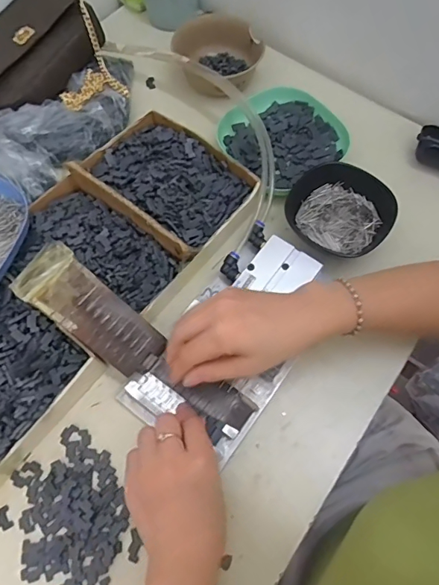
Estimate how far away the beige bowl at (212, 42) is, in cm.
56.4
